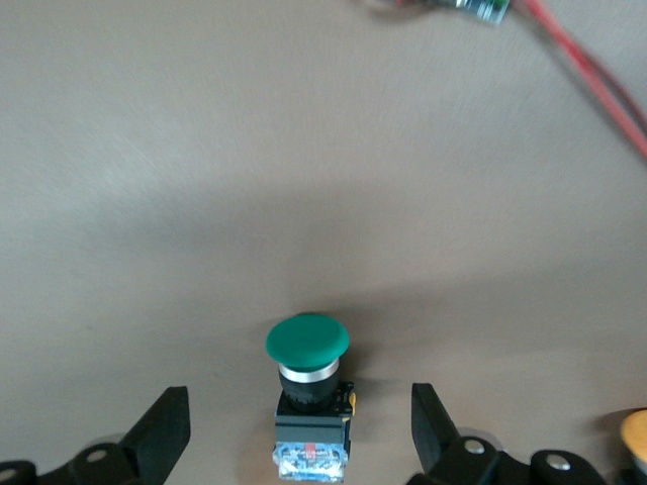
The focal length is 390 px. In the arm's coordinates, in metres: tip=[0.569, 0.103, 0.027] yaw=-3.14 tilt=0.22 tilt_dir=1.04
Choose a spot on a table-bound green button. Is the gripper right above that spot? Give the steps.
Table-bound green button: pixel (307, 345)
Spot straight below the gripper: (305, 381)
Offset right in the picture ≈ 0.000 m
Offset up in the picture ≈ 0.015 m
Picture right, in the arm's axes = (cos(yaw), sin(yaw)) = (cos(-3.14), sin(-3.14)) = (-1.000, -0.002)
Picture up, in the arm's axes = (-sin(yaw), cos(yaw)) = (0.002, -1.000)
Move = offset right * picture right + offset up * picture up = 0.000 * (-1.000, -0.002) + 0.015 * (0.002, -1.000) = (0.000, -0.015) m
Target = tip + move = (0.569, 0.103) + (0.000, -0.015) = (0.569, 0.088) m
Length of the move = sqrt(0.000^2 + (-0.015)^2) = 0.015 m
Lined up (within 0.02 m)? 0.015 < 0.02, so yes
